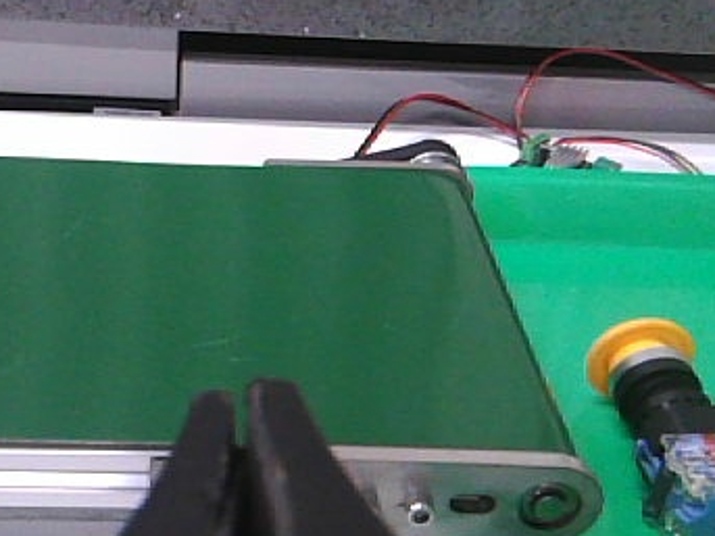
[request] What distance separates the spot at <311, 63> from the camera?
[reply] 557 mm
[request] What distance separates the spot at <549, 51> from the camera?
[reply] 569 mm
[request] What distance separates the spot at <224, 132> from the camera?
[reply] 546 mm
[request] What distance separates the spot at <269, 167> from the camera?
[reply] 384 mm
